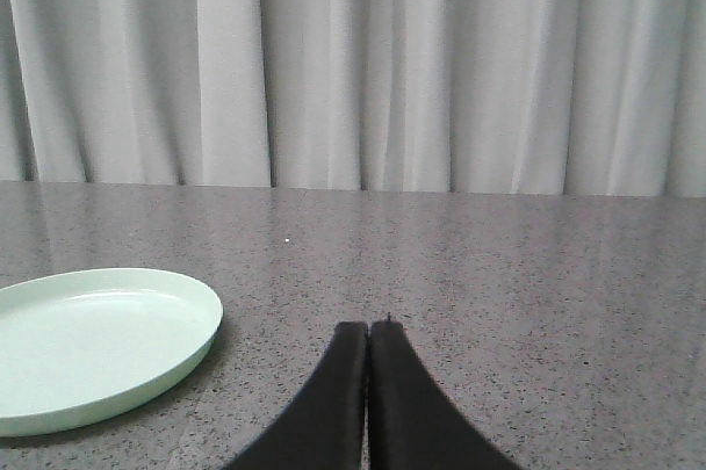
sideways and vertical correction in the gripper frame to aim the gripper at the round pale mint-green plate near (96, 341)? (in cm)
left: 17.7 cm / down: 14.2 cm

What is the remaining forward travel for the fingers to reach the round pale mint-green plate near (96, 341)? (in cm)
22.5 cm

